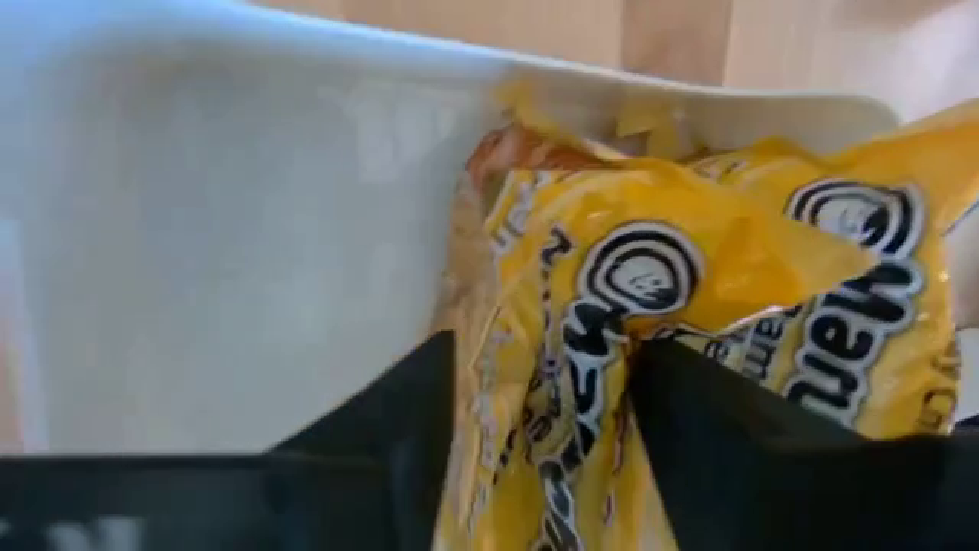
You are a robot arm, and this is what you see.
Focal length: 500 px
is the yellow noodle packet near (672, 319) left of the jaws No
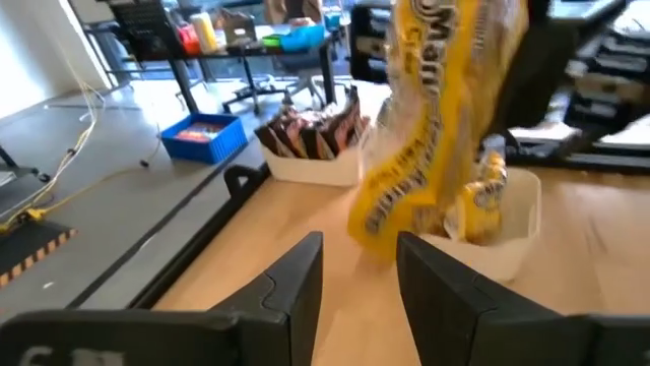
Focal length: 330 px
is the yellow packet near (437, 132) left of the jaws No
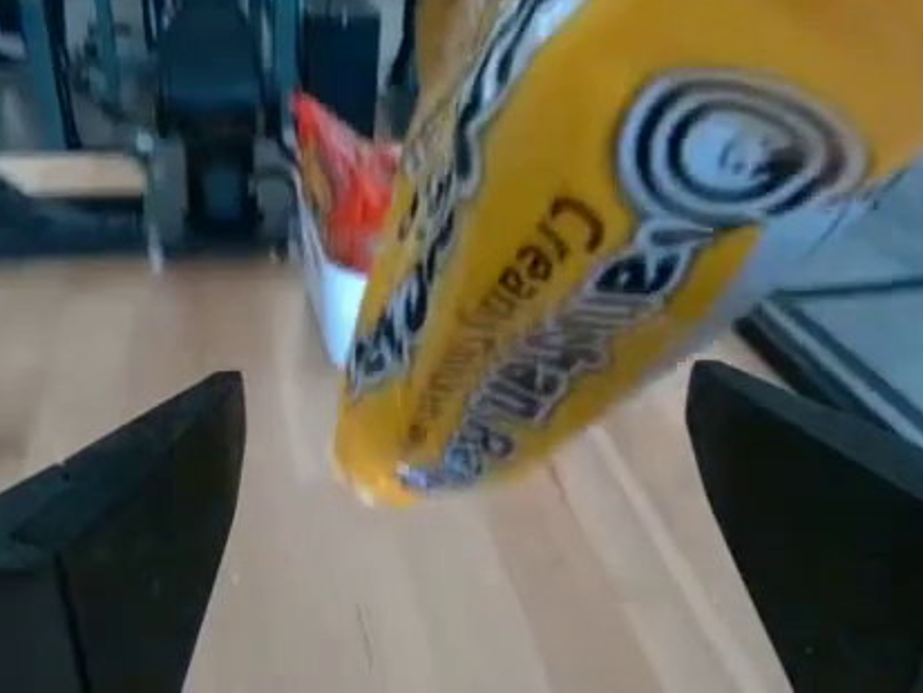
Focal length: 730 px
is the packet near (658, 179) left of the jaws No
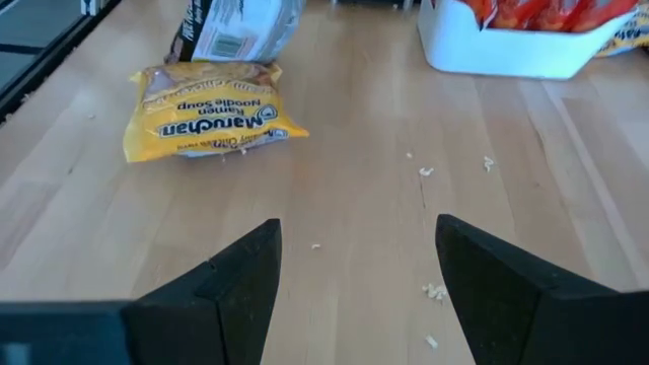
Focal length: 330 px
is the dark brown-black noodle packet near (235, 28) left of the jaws Yes
